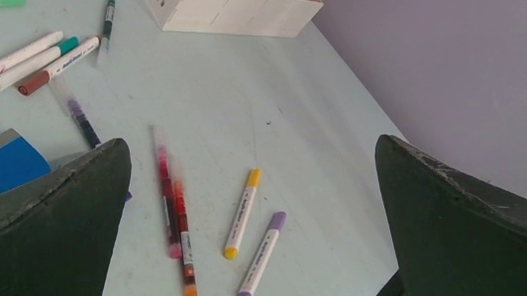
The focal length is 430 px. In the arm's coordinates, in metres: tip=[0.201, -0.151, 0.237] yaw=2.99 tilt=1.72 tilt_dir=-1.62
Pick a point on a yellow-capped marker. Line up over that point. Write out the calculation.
Yellow-capped marker: pixel (243, 212)
Going straight down, the gripper lands: below the picture
Error right in the picture ≈ 0.147 m
Error up in the picture ≈ 0.159 m
Picture right, in the arm's axes = (cos(yaw), sin(yaw)) = (cos(2.99), sin(2.99)) = (-0.989, 0.151)
Picture up, in the arm's axes = (-sin(yaw), cos(yaw)) = (-0.151, -0.989)
Move = error right · picture right + error up · picture up = 0.147 · (-0.989, 0.151) + 0.159 · (-0.151, -0.989) = (-0.169, -0.135) m
Target = tip + move = (0.201, -0.151) + (-0.169, -0.135) = (0.032, -0.286) m
Length of the move = √((-0.169)² + (-0.135)²) = 0.216 m
Lined up before the move (within 0.02 m)? 0.216 ≥ 0.02, so no
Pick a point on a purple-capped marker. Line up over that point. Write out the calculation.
Purple-capped marker: pixel (278, 220)
Going straight down, the gripper lands: below the picture
Error right in the picture ≈ 0.195 m
Error up in the picture ≈ 0.167 m
Picture right, in the arm's axes = (cos(yaw), sin(yaw)) = (cos(2.99), sin(2.99)) = (-0.989, 0.151)
Picture up, in the arm's axes = (-sin(yaw), cos(yaw)) = (-0.151, -0.989)
Move = error right · picture right + error up · picture up = 0.195 · (-0.989, 0.151) + 0.167 · (-0.151, -0.989) = (-0.218, -0.136) m
Target = tip + move = (0.201, -0.151) + (-0.218, -0.136) = (-0.017, -0.287) m
Length of the move = √((-0.218)² + (-0.136)²) = 0.257 m
Lined up before the move (within 0.02 m)? 0.257 ≥ 0.02, so no
